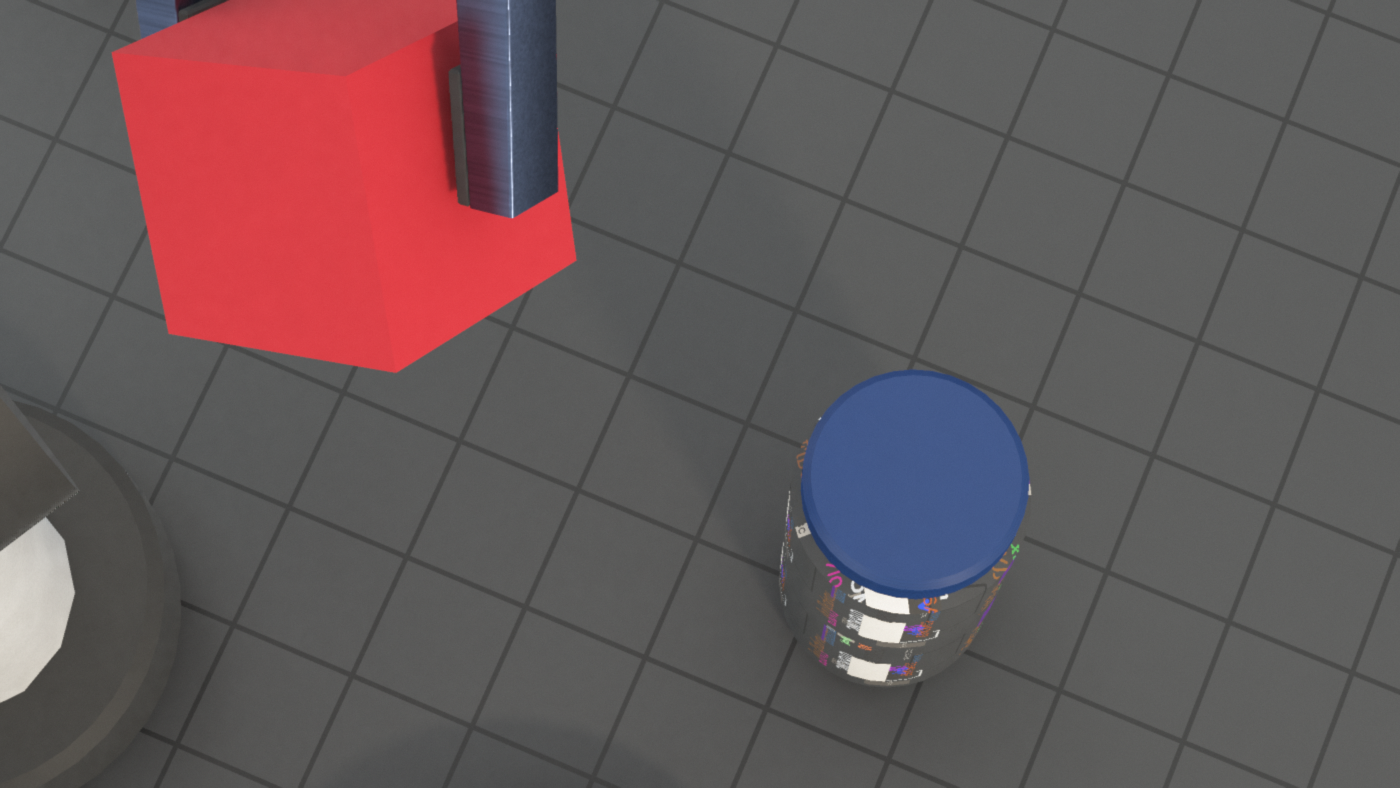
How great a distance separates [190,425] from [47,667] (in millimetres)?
90

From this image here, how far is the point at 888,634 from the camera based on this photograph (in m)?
0.75

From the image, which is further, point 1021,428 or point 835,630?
point 1021,428

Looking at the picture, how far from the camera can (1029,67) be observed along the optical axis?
2.905ft

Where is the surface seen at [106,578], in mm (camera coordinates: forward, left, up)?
(809, 164, -51)

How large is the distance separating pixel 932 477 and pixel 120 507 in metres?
0.24

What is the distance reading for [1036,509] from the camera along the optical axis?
850mm

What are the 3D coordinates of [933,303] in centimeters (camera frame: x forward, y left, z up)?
(86.6, -6.9, 2.7)

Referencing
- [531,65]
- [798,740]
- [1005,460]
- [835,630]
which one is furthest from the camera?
[798,740]

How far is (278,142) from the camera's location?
0.48 m

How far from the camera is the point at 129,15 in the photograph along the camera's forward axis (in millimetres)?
890

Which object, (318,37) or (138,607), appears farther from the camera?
(138,607)

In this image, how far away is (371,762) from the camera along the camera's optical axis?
2.726ft

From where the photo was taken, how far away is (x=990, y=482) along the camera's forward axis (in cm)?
71.1

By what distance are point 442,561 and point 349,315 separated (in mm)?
367

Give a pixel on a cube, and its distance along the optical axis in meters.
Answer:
(320, 182), 0.476 meters

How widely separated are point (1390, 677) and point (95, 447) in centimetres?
37.3

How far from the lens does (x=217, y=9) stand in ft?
1.67
